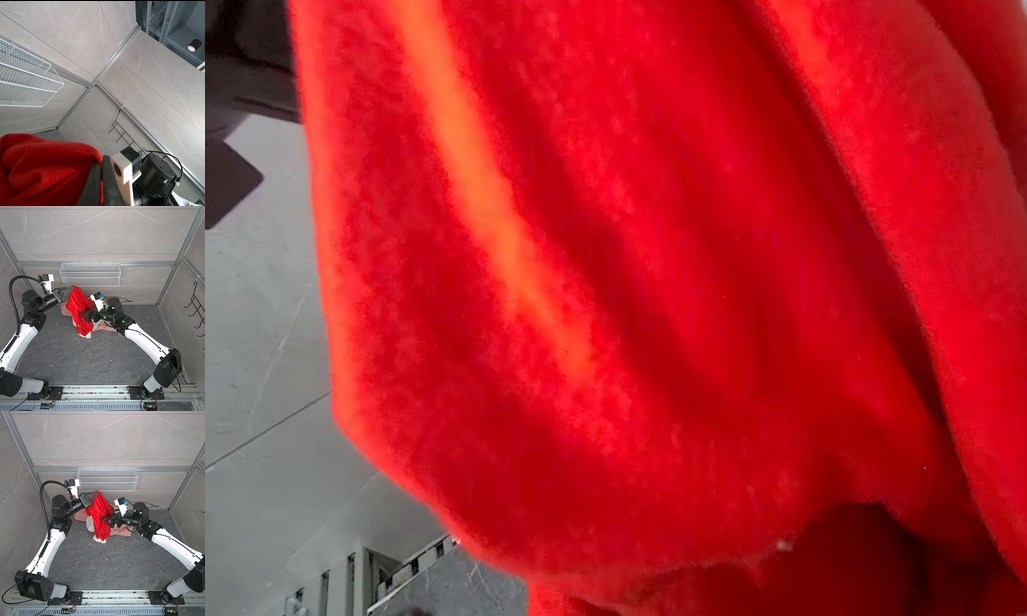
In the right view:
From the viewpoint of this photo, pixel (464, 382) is 0.09m away.
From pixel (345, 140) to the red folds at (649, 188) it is 0.04m.
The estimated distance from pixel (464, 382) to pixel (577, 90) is 0.04m.
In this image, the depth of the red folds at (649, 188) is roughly 0.08m.
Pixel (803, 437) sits 0.09m from the camera.
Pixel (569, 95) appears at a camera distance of 0.08m.
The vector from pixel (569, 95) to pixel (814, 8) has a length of 0.04m.
